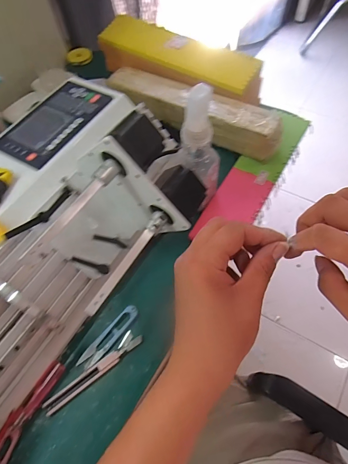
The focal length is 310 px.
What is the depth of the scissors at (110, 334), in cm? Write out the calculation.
Opposite edges: (135, 306), (77, 366)
True size parallel to the image plane ≈ 11.3 cm
Apparent size = sqrt((135 - 77)^2 + (366 - 306)^2) = 83 px
Distance = focal length * true size / apparent size = 310 * 11.3 / 83 = 42.2 cm
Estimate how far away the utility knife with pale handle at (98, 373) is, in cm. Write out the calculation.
Opposite edges: (45, 416), (139, 335)
True size parallel to the image plane ≈ 15.8 cm
Apparent size = sqrt((139 - 45)^2 + (416 - 335)^2) = 124 px
Distance = focal length * true size / apparent size = 310 * 15.8 / 124 = 39.5 cm
